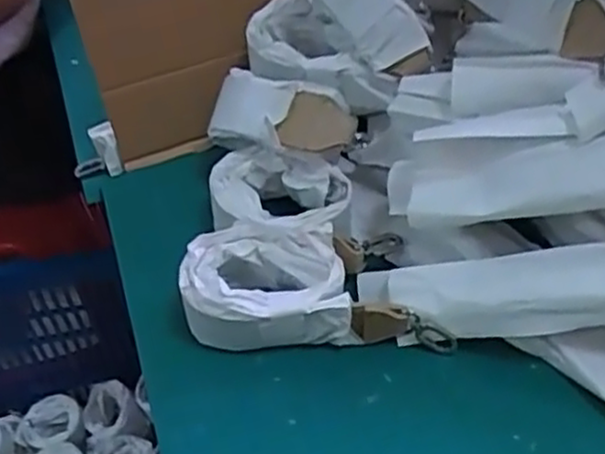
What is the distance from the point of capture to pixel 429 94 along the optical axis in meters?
0.513

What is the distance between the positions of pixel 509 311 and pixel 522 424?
6.9cm

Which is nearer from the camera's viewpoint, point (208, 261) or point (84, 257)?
point (208, 261)

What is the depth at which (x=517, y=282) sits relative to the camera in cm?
45.2

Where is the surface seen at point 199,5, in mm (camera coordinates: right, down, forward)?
(-71, -151, 520)

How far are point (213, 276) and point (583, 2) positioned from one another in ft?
0.916

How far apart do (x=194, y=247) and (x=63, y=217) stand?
60.7cm

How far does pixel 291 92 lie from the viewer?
53.9 centimetres

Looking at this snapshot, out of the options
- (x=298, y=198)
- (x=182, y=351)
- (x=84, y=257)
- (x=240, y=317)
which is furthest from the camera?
(x=84, y=257)

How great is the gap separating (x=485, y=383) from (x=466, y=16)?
0.270 metres

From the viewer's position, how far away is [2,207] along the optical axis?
1039mm

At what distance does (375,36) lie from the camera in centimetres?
53.2

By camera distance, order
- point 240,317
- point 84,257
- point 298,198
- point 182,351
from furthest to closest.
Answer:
point 84,257 > point 298,198 > point 182,351 > point 240,317

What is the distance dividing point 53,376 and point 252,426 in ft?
2.802

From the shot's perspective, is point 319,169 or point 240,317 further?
point 319,169

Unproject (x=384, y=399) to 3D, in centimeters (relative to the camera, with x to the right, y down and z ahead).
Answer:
(5.2, 11.0, 46.1)

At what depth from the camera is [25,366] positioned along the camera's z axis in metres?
1.187

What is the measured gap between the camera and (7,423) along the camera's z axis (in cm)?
118.3

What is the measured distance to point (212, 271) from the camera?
0.482 metres

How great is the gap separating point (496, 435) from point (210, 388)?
181mm

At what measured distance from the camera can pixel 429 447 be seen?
1.433 ft

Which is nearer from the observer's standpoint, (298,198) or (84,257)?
(298,198)

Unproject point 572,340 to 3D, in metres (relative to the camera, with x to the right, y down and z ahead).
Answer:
(0.170, 0.073, 0.468)
